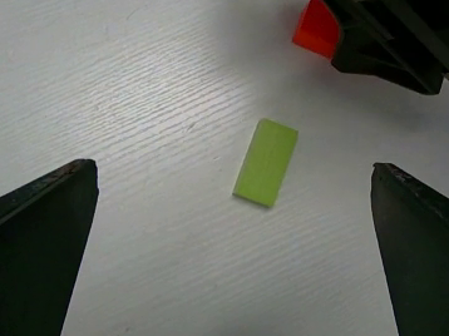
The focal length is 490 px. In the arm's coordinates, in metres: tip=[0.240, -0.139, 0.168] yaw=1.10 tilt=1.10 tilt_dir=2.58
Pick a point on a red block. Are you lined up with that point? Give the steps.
Red block: at (317, 27)
Where the gripper would land if lowered vertically: (197, 198)
Gap right in the image: about 0.071 m
Gap up in the image: about 0.106 m
Image right, in the arm's axes = (cos(yaw), sin(yaw)) = (cos(1.10), sin(1.10)) = (0.454, 0.891)
Image up, in the arm's axes = (-sin(yaw), cos(yaw)) = (-0.891, 0.454)
Move = gap right * image right + gap up * image up = 0.071 * (0.454, 0.891) + 0.106 * (-0.891, 0.454) = (-0.062, 0.111) m
Target = tip + move = (0.240, -0.139) + (-0.062, 0.111) = (0.178, -0.028) m
Distance to move = sqrt((-0.062)^2 + 0.111^2) = 0.127 m
Lined up (within 0.02 m)? 0.127 >= 0.02, so no
